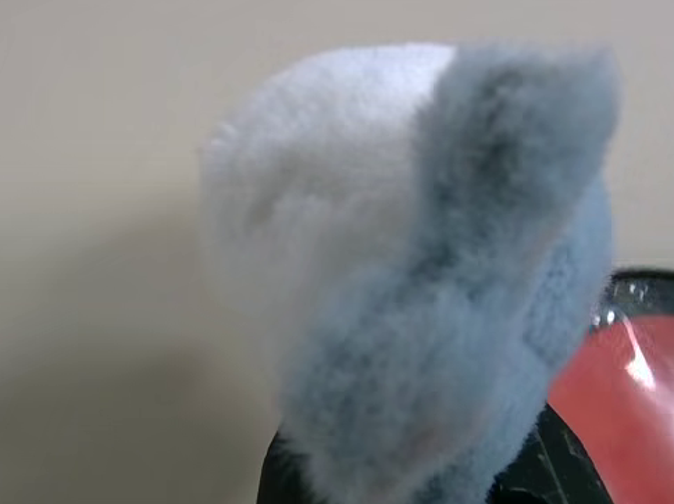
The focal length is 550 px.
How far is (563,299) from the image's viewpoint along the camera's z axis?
68mm

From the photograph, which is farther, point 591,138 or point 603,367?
point 603,367

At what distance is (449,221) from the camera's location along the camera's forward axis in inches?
2.40

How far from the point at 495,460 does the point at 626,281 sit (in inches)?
5.79

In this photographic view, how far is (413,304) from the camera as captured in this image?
0.196 ft

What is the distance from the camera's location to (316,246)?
0.070m

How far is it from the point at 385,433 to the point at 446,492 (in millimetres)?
12

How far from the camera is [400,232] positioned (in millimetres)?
63

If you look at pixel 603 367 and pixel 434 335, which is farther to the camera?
pixel 603 367

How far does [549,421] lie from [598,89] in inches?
1.66

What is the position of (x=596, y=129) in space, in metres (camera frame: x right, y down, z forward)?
(0.029, -0.013, 0.061)

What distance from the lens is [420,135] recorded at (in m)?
0.062

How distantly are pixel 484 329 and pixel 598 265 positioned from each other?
0.022m

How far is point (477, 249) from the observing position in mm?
61

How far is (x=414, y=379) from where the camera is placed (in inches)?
2.29

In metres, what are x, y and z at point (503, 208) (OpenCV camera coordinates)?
(0.018, -0.005, 0.060)

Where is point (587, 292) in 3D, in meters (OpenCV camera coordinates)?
(0.032, 0.005, 0.070)

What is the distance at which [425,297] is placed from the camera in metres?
0.060

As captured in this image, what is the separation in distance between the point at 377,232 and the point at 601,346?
0.423 ft

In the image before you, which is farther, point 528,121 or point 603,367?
point 603,367
